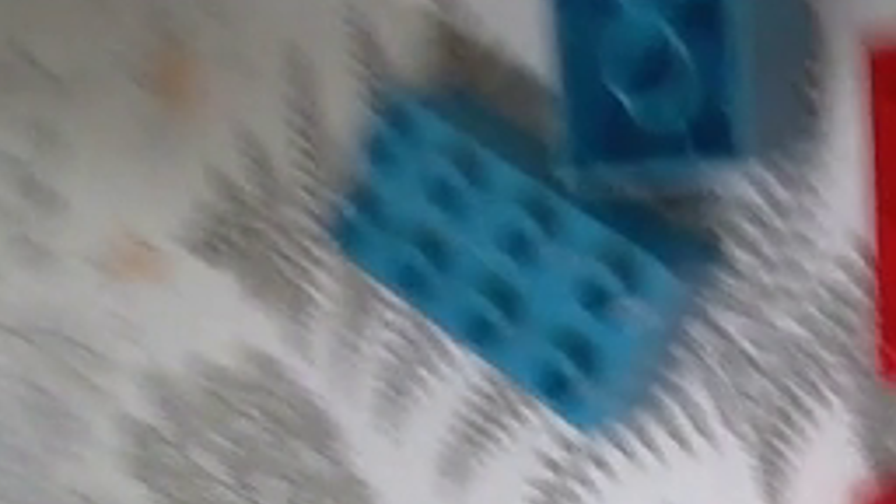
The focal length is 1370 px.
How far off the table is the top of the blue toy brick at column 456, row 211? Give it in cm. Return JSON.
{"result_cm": 2.3}

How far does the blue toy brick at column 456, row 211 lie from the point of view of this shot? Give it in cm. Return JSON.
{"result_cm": 22.2}

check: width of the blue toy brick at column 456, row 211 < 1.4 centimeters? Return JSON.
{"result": false}

